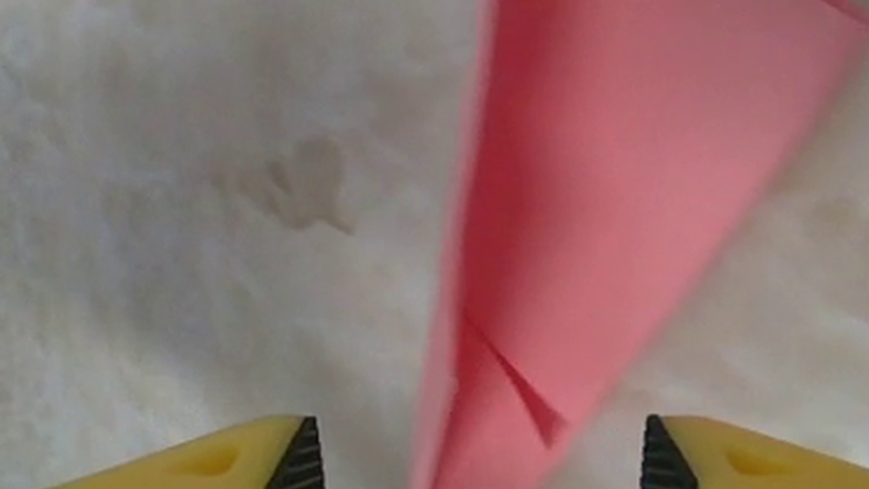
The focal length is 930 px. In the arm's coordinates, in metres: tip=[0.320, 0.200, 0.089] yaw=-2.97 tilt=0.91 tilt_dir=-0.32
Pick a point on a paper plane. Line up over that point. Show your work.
Paper plane: at (631, 174)
Where the gripper would land: (853, 312)
Offset right in the picture ≈ -0.044 m
Offset up in the picture ≈ 0.018 m
Picture right, in the arm's axes = (cos(yaw), sin(yaw)) = (cos(-2.97), sin(-2.97)) = (-0.985, -0.171)
Picture up, in the arm's axes = (-sin(yaw), cos(yaw)) = (0.171, -0.985)
Move = offset right * picture right + offset up * picture up = -0.044 * (-0.985, -0.171) + 0.018 * (0.171, -0.985) = (0.046, -0.010) m
New position = tip + move = (0.320, 0.200) + (0.046, -0.010) = (0.366, 0.190) m
Length of the move = sqrt(0.046^2 + (-0.010)^2) = 0.047 m
Already lined up (within 0.02 m)? 0.047 >= 0.02, so no
